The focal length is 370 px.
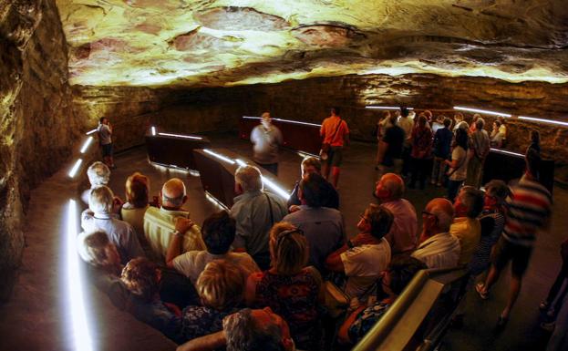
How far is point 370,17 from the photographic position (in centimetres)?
483

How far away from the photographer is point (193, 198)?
734 cm

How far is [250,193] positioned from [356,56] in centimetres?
564

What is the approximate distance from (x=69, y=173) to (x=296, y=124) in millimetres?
7372

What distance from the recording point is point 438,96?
1194 cm

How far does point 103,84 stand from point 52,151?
412 cm

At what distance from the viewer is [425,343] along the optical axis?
72.4 inches

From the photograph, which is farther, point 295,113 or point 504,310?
point 295,113

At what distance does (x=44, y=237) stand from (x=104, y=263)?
5.30 feet

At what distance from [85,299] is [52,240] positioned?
122cm

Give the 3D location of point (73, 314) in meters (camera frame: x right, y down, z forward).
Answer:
(-1.47, 0.96, 2.59)

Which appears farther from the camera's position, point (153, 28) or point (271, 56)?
point (271, 56)

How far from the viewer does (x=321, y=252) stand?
10.0 feet

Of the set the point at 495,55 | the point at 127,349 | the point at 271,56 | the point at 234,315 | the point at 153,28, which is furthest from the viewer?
the point at 271,56

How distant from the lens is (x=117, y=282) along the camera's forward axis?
2238 millimetres

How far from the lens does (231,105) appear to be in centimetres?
1611

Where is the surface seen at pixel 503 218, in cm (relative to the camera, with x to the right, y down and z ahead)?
(221, 43, 374)

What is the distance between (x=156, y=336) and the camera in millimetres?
2508

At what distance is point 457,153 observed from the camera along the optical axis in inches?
237

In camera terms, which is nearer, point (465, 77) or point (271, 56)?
point (271, 56)

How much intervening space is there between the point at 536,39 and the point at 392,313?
15.8ft

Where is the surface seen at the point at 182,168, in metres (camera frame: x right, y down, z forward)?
(-2.54, -0.18, 9.33)

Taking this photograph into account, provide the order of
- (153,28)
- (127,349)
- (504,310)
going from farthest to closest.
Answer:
(153,28) > (504,310) > (127,349)
